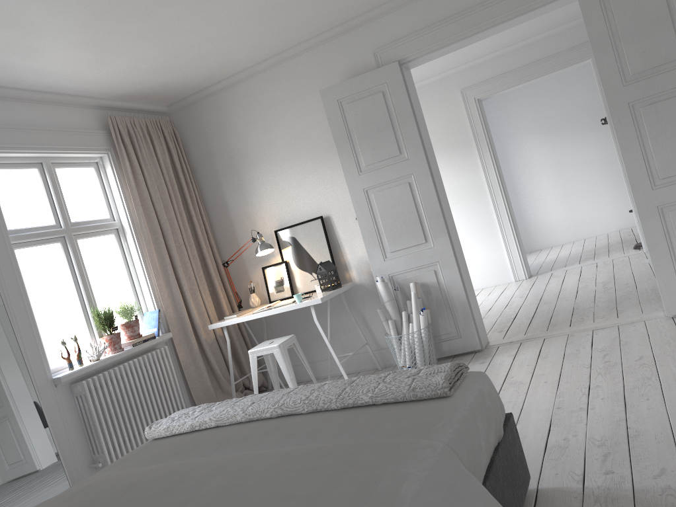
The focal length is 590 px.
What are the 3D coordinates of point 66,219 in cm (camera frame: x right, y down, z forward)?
(-200, -25, 432)

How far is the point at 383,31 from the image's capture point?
4.58 metres

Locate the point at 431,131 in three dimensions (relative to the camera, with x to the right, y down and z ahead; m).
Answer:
(1.21, -1.58, 7.59)

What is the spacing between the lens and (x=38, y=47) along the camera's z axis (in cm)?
354

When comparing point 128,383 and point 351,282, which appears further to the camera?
point 351,282

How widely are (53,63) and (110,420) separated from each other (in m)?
2.41

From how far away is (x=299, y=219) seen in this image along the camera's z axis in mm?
5128

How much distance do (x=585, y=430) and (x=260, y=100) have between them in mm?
3703

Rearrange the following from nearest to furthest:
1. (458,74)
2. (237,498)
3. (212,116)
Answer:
1. (237,498)
2. (212,116)
3. (458,74)

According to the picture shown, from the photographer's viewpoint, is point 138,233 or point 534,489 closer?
point 534,489

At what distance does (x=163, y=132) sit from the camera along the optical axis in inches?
208

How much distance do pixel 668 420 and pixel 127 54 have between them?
152 inches

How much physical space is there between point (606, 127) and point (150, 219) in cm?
746

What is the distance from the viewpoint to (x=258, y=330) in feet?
18.0

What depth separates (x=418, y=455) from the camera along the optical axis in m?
1.62

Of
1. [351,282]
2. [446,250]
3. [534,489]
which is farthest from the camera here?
[351,282]

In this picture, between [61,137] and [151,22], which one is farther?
[61,137]

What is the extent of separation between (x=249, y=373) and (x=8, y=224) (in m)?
2.24

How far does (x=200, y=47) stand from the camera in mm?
4274

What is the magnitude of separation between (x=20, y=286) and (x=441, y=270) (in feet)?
9.73

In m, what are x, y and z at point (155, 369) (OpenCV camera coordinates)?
(-1.38, 0.88, 4.44)

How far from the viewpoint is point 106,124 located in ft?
15.8

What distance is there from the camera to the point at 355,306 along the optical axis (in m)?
5.03
